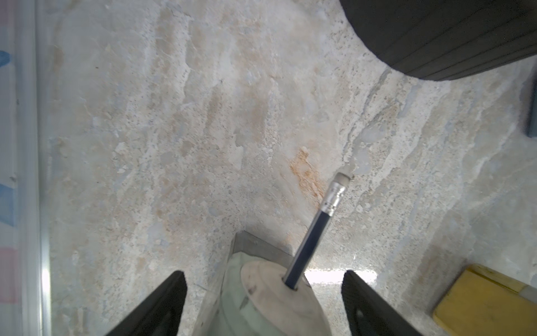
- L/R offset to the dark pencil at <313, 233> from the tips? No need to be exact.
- 2 centimeters to the right
